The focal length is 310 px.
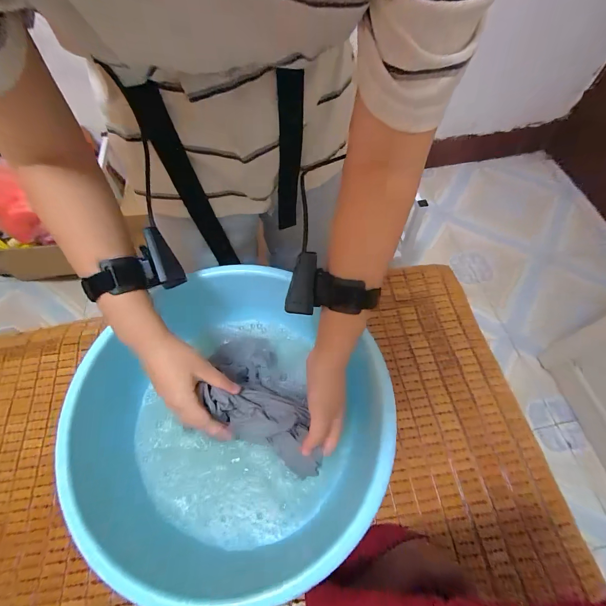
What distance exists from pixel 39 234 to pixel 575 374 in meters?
1.767

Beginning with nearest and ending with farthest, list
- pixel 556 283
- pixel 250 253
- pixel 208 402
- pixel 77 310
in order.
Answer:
pixel 208 402
pixel 250 253
pixel 556 283
pixel 77 310

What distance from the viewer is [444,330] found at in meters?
0.544

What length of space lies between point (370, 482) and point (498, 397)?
0.301 m

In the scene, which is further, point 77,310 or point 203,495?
point 77,310

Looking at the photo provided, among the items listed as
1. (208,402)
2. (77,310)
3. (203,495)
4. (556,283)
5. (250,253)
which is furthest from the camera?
(77,310)

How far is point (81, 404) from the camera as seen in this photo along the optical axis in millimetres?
341

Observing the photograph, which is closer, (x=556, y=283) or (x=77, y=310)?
(x=556, y=283)

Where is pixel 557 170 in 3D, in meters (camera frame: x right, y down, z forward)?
(0.993, -0.512, 1.260)

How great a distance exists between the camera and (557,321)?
3.412 ft

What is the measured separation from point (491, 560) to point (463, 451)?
0.127m

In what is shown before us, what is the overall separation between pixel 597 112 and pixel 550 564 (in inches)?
57.44

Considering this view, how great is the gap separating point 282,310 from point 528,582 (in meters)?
0.482

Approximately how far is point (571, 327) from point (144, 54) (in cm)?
126.2

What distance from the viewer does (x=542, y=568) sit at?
0.378 meters

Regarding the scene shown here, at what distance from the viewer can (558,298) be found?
107.8 cm

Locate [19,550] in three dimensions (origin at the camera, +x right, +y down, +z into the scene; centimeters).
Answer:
(-38.5, 33.6, 38.6)

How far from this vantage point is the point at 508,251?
1.209 m

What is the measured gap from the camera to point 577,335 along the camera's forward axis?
969 mm

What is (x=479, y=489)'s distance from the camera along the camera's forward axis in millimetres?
424

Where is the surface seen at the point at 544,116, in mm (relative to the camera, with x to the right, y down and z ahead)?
(969, -744, 1303)

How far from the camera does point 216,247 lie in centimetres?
46.5

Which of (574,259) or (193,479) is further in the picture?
(574,259)
